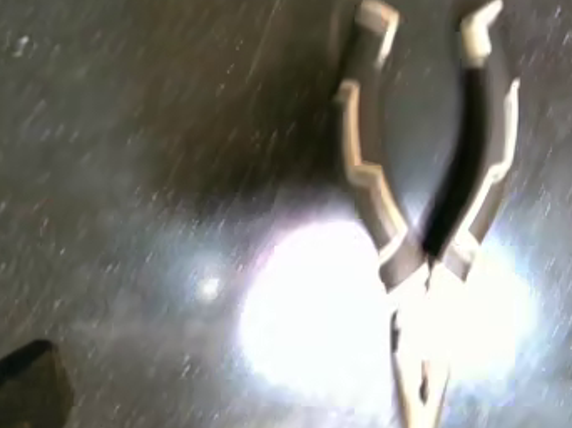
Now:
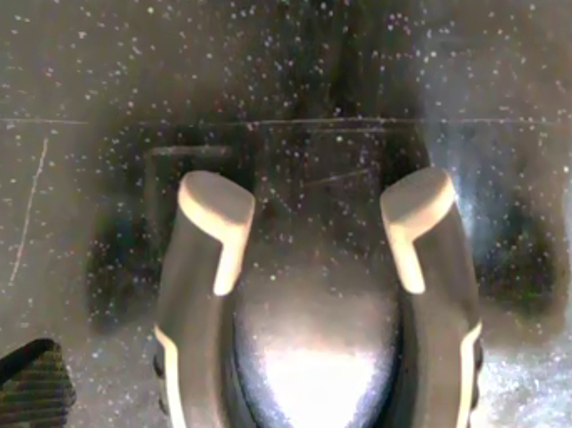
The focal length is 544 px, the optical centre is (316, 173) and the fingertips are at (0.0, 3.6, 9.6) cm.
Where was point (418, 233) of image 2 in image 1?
[490, 19]
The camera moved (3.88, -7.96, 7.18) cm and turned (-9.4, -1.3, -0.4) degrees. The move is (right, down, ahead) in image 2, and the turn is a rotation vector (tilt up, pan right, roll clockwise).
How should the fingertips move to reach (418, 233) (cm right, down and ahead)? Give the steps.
Match in image 1: (490, 19)
Lens distortion: small
With the camera's turn undone = (490, 19) rotated by (9.4, 1.3, 0.4) degrees = (517, -83)
Shift in y = -83 - 233 = -316 px
Pixels from centre = -83 - 173 = -256 px
Depth = (focal length * move down - pixels from centre * move ahead) / shift = (544 * (-7.96) - (-256) * 7.18) / (-316) = (-4330.24 - (-1838.08)) / (-316) = -2492.16 / (-316) = 7.9 cm
Right of the camera = (x - centre x) * depth / focal length = (418 - 316) * 7.9 / 544 = 1.5 cm
Down from the camera = (y - centre y) * depth / focal length = (233 - 173) * 7.9 / 544 = 0.9 cm
From the fingertips = (right, down, depth) - fingertips = (1.5, 0.9, 7.9) - (0.0, 3.6, 9.6) = (1.5, -2.7, -1.7) cm
Between the fingers? no
